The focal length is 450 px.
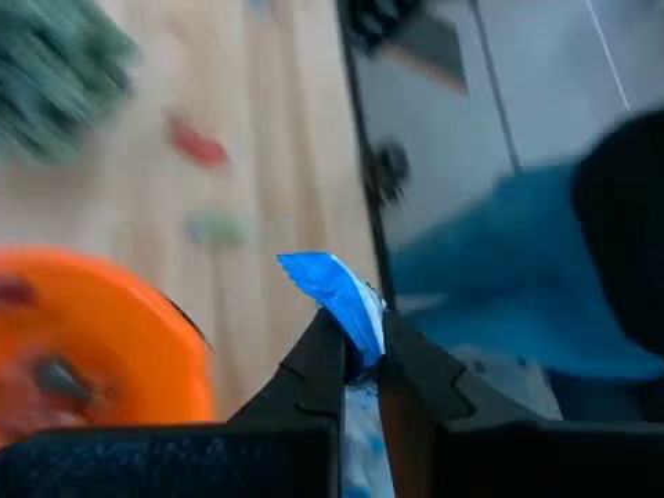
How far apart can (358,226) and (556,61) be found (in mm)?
3367

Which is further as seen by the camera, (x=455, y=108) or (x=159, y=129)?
(x=455, y=108)

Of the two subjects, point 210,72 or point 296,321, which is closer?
point 296,321

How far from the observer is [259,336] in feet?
1.317

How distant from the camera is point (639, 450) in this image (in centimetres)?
3.6

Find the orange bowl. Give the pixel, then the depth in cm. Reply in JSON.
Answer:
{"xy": [24, 340], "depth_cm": 27.2}

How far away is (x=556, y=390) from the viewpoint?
45.92 inches

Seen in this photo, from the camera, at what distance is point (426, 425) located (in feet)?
0.205

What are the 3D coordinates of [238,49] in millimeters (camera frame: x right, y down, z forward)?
(-106, -225, 502)

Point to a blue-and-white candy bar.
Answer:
(332, 288)

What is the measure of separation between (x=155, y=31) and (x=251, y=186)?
0.186m

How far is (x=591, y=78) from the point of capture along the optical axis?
333.6cm

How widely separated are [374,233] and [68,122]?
329 millimetres

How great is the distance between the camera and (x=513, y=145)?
2.542 m

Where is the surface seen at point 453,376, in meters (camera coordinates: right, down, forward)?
(0.020, 0.021, 0.073)

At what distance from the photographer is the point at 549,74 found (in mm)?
3097

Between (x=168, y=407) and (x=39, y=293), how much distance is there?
3.69 inches

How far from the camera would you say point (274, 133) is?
0.490 metres
